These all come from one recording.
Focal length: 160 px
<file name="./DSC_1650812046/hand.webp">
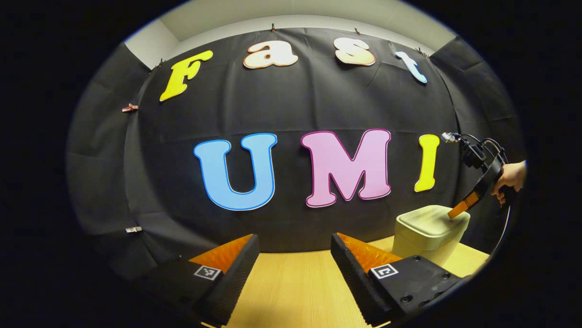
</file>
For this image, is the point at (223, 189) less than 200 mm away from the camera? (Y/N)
N.
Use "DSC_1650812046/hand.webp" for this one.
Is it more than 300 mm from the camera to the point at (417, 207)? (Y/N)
Y.
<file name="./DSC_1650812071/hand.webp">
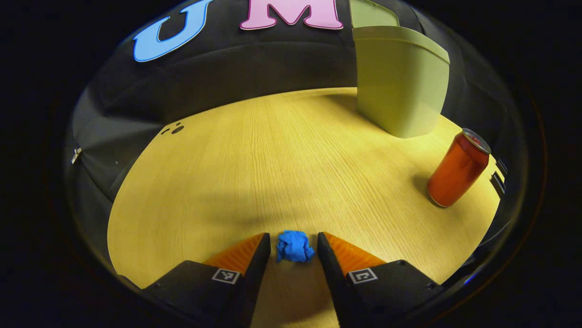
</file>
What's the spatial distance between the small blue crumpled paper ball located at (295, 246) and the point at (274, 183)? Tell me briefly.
101 mm or so.
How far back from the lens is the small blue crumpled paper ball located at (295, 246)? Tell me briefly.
About 120 mm from the camera.
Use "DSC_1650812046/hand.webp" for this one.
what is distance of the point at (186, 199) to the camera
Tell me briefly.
About 515 mm.
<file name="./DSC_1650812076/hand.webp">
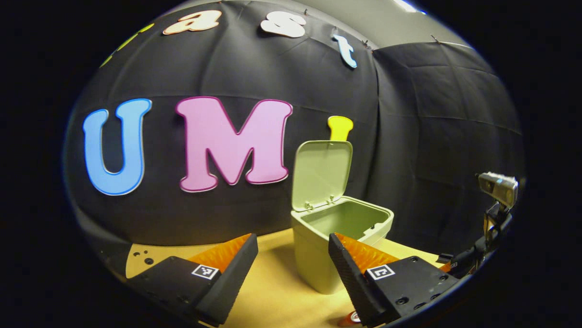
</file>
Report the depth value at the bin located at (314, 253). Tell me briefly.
Its depth is about 275 mm.
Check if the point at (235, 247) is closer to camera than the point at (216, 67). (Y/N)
Y.
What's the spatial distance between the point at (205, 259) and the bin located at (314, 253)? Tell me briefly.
~266 mm
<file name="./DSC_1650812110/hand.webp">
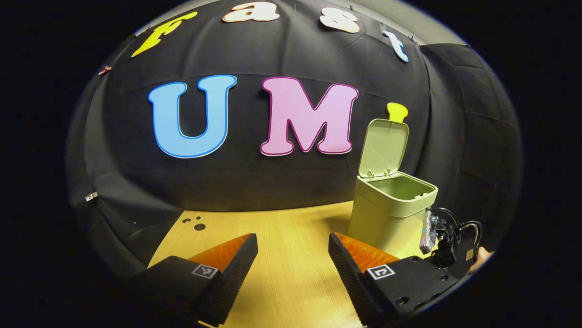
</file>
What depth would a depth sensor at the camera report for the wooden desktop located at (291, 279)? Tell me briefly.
The wooden desktop located at (291, 279) sits about 307 mm away.
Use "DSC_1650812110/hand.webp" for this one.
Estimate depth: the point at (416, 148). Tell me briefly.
Around 700 mm.
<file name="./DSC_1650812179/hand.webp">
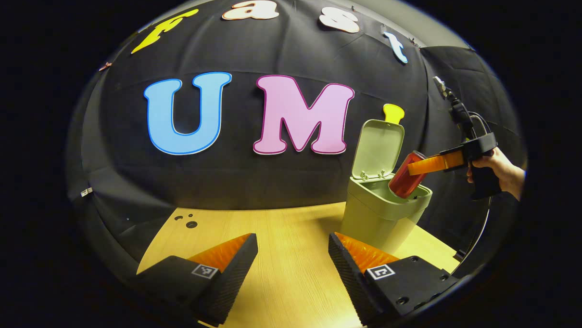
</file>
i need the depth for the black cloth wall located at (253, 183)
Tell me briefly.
557 mm, roughly.
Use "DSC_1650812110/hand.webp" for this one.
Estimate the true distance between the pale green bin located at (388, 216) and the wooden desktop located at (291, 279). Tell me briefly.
Roughly 310 mm in a straight line.
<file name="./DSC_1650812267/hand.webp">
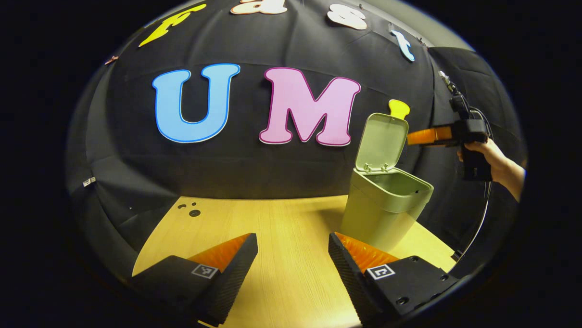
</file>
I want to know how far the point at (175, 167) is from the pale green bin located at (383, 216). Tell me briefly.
It's about 698 mm.
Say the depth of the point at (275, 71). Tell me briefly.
The camera is 402 mm from the point at (275, 71).
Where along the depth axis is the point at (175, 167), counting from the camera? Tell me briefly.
It's about 482 mm away.
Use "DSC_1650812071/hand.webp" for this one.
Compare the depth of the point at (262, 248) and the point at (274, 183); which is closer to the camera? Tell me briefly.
The point at (262, 248) is the nearer one.
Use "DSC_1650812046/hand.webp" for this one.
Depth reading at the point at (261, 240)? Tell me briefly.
Depth: 574 mm.
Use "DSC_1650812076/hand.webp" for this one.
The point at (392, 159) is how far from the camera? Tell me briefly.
784 mm, roughly.
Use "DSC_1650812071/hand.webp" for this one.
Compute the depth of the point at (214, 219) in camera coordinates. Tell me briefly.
Looks like 164 mm.
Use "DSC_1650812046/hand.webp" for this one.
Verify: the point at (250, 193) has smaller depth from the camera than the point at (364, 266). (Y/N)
N.
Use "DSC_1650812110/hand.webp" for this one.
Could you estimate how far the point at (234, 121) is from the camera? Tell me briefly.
Its depth is about 433 mm.
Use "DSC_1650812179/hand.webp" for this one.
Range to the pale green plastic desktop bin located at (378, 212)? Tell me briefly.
280 mm or so.
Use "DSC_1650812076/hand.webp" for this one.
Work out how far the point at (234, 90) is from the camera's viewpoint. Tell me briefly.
Roughly 379 mm from the viewpoint.
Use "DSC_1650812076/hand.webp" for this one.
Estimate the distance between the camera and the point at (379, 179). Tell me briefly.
Looks like 840 mm.
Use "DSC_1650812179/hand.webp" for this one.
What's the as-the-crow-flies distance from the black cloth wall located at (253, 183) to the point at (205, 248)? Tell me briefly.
Somewhere around 329 mm.
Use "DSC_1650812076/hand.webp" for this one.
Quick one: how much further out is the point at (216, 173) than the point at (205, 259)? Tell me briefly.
The point at (216, 173) sits 321 mm further back.
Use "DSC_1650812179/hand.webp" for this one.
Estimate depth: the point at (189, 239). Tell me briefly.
It's about 405 mm away.
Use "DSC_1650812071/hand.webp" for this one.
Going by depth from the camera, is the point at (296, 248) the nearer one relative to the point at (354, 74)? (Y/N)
Y.
